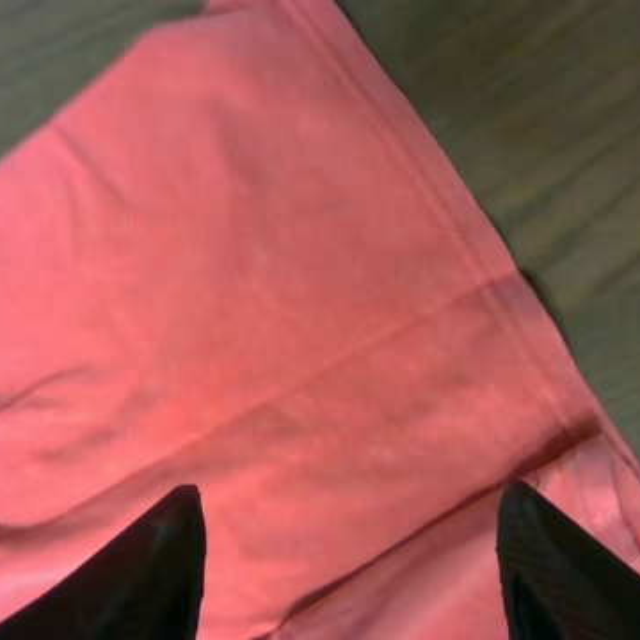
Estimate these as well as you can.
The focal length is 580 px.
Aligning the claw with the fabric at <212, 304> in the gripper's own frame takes 63 millimeters left and 34 millimeters down.
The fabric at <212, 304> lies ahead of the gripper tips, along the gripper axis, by 173 millimeters.
